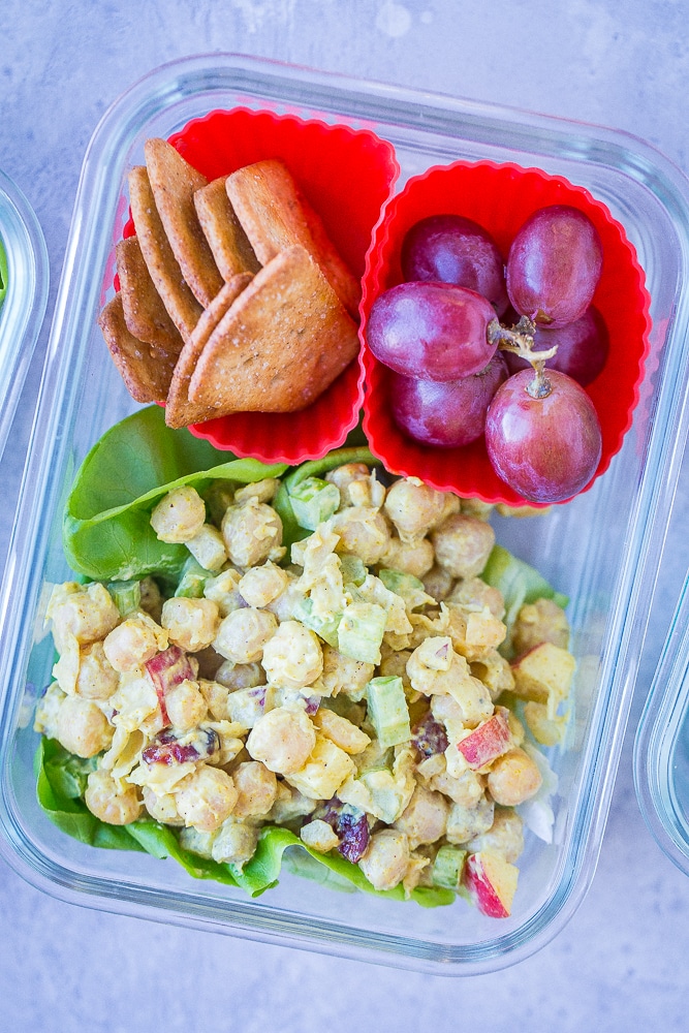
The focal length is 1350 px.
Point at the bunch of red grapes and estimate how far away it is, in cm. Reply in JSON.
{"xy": [493, 355], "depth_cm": 26.7}
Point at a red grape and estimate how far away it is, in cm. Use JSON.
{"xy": [543, 437], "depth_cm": 25.9}
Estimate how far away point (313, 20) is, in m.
0.319
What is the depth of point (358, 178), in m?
0.285
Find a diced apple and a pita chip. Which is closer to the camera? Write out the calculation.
Diced apple: at (544, 676), depth ~ 28.8 cm
Pita chip: at (160, 254), depth ~ 26.2 cm
Depths: 26.2 < 28.8
Answer: pita chip
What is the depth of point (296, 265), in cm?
25.4
